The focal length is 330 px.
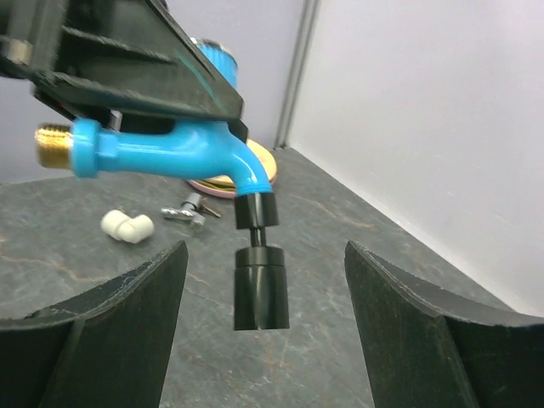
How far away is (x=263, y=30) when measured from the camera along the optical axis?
29.21 inches

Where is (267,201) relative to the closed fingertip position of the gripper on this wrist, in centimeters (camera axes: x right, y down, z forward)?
(0.0, -2.3, 2.0)

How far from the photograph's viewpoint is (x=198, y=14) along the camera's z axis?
2.122 feet

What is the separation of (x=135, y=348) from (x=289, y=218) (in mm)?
537

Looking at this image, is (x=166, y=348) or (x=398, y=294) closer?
(x=398, y=294)

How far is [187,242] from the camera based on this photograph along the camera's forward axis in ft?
1.698

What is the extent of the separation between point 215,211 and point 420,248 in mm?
386

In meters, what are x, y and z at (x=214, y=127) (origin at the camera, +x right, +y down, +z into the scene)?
(-0.028, -0.038, 0.164)

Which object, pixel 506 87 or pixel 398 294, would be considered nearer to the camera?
pixel 398 294

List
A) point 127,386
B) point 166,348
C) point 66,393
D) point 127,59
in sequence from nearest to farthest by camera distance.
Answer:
point 66,393 → point 127,386 → point 166,348 → point 127,59

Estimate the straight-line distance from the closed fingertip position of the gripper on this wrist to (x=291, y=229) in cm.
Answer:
45.0

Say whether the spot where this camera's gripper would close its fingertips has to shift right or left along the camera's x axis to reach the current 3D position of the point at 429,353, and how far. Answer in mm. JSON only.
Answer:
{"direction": "right", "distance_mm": 37}

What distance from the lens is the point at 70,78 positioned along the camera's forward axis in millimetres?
141

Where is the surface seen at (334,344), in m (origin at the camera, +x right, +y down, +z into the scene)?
(0.080, 0.175, 0.413)

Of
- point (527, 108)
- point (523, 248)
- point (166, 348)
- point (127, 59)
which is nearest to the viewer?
point (166, 348)

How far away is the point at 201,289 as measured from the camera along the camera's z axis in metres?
0.447

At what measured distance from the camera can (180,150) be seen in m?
0.156

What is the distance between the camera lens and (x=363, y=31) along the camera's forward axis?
0.691m

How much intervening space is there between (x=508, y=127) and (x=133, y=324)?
2.008ft

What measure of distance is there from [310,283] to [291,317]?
0.074 meters

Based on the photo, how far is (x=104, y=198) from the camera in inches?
22.49

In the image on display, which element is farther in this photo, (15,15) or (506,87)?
(506,87)

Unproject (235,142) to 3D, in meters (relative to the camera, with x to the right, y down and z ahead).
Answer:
(-0.018, -0.032, 0.170)

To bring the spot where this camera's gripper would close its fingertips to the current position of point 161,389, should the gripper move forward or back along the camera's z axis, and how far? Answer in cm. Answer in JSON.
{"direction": "back", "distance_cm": 3.5}

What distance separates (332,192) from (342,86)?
24.8 centimetres

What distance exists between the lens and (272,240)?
561mm

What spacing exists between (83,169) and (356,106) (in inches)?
26.95
